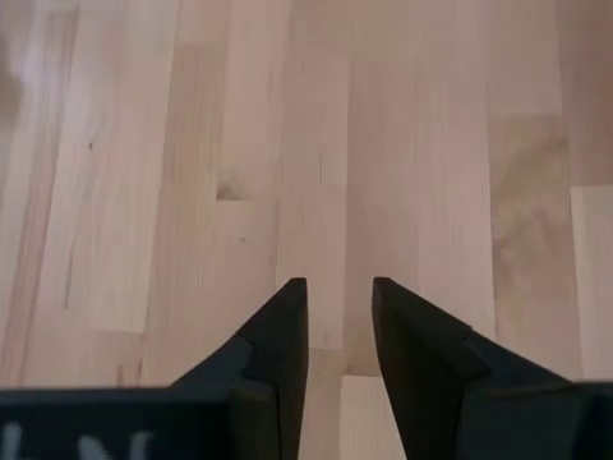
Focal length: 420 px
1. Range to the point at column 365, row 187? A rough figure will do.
28 centimetres
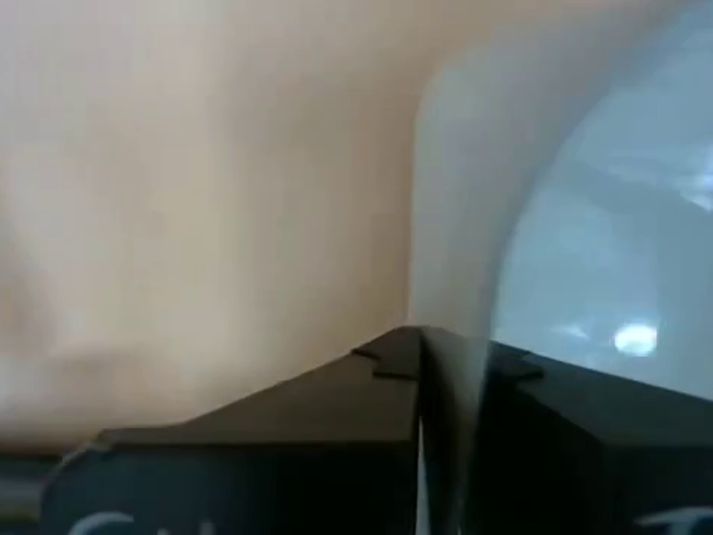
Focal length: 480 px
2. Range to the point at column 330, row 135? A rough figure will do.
15 centimetres
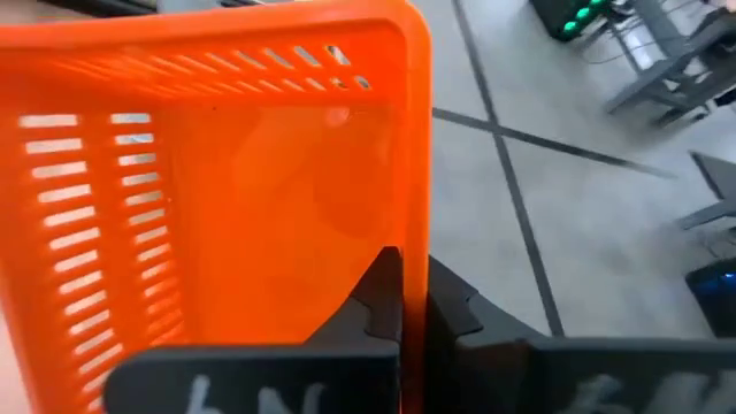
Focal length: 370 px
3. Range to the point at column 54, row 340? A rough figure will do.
14 centimetres
